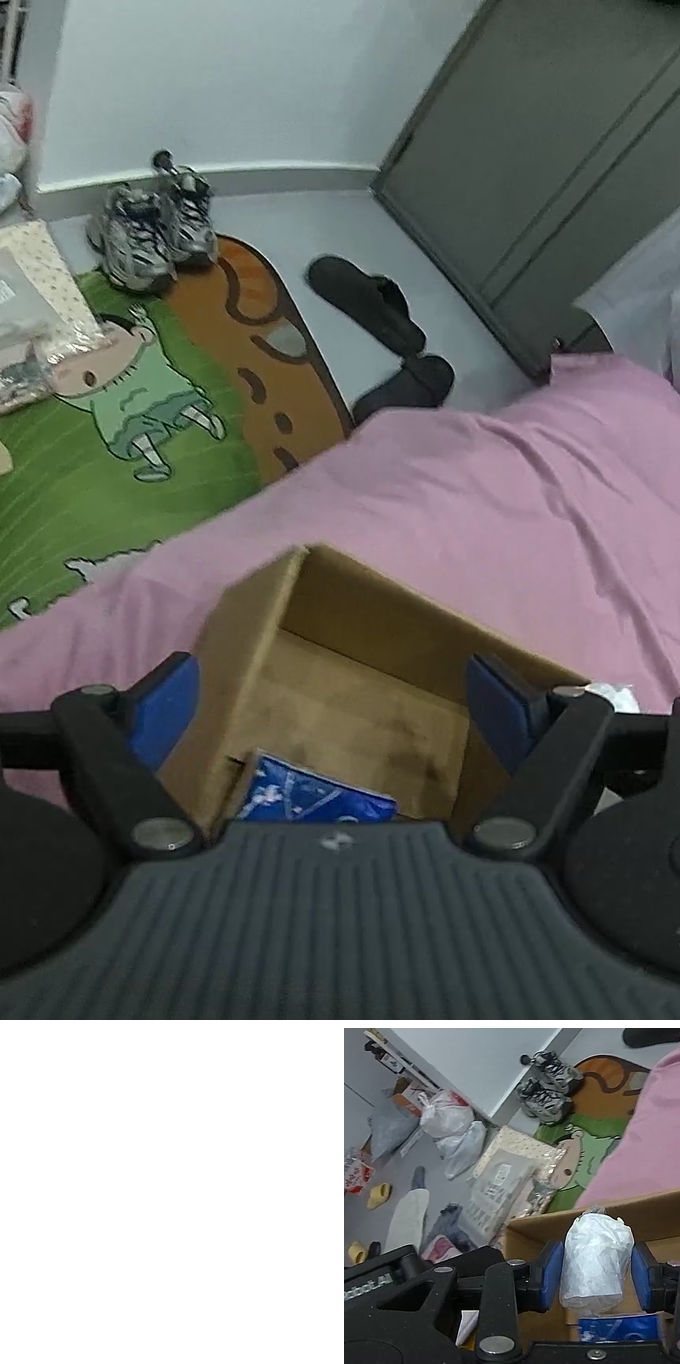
In this image, the depth of the box at pixel (677, 1213) is roughly 20.6 cm.
The depth of the spot at (657, 1069) is 35.4 cm.
The range from the camera to the white plastic-wrapped roll at pixel (595, 1260) is 12.4 cm.
The Euclidean distance from the spot at (552, 1080) to the box at pixel (677, 1213) measures 96.7 cm.
Measured from the camera, the spot at (404, 1034) is 97.3 cm away.
